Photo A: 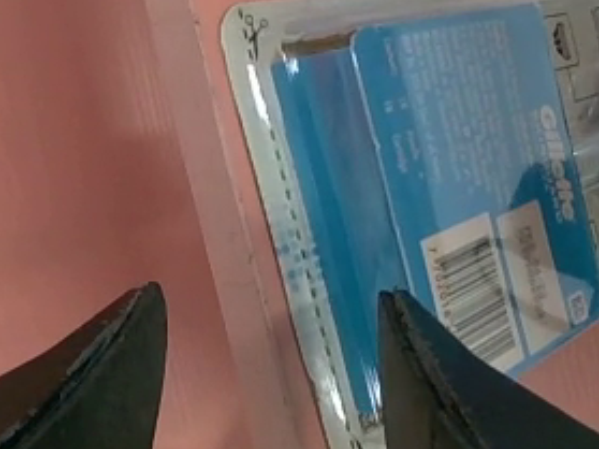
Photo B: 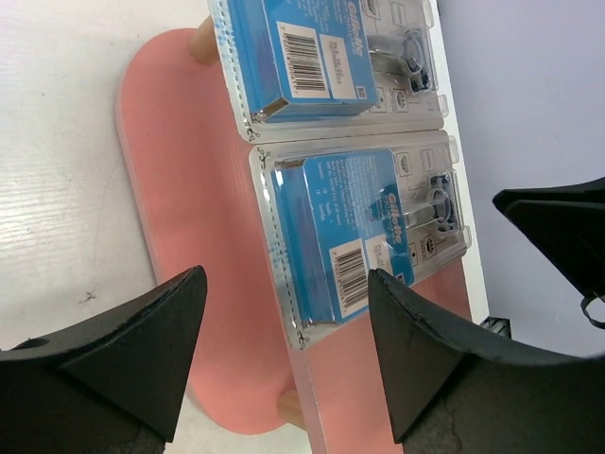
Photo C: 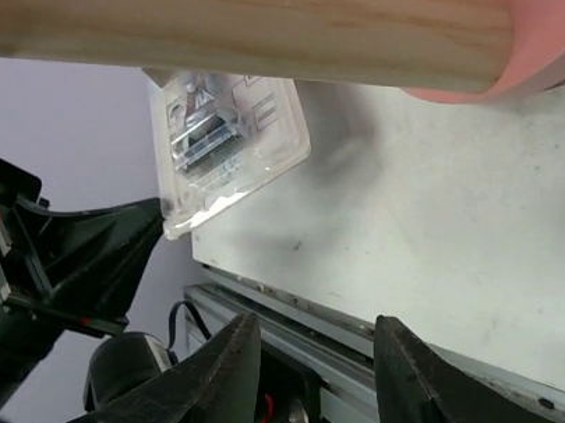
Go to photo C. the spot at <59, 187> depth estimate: 68.8 centimetres.
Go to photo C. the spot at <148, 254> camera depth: 34.1 centimetres.
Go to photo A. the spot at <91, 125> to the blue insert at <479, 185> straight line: 17.7 centimetres.
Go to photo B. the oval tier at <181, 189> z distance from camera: 32.4 centimetres.
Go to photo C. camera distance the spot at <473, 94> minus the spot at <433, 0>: 3.1 centimetres.
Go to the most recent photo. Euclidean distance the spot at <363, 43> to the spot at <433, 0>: 2.5 centimetres.
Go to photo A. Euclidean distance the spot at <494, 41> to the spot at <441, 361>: 13.6 centimetres.
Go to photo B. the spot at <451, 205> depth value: 27.8 centimetres.
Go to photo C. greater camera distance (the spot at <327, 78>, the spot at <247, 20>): The spot at <327, 78>.
